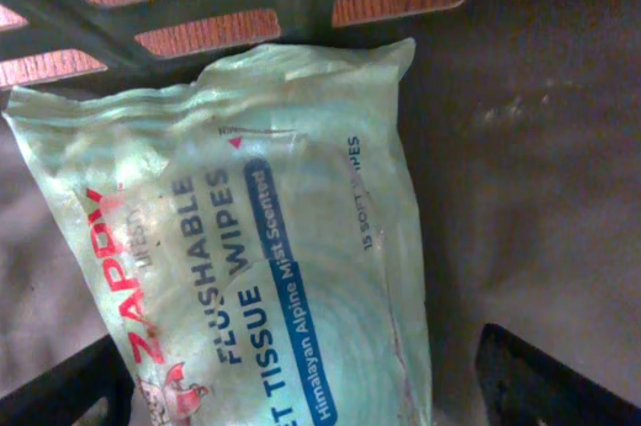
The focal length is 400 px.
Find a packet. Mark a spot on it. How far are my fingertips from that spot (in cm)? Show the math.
Where the fingertips would meet: pixel (305, 350), depth ≈ 9.5 cm
Packet: pixel (224, 182), depth ≈ 6.9 cm
Forward = object depth - fingertip depth = 6.9 - 9.5 = -2.6 cm
Right of the fingertips ≈ -1.4 cm
Down from the fingertips ≈ -3.8 cm
Total distance = √(forward² + right² + down²) = √((-2.6)² + (-1.4)² + (-3.8)²) = 4.8 cm
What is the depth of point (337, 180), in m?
0.071
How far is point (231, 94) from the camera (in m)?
0.074
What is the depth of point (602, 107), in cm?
9.7
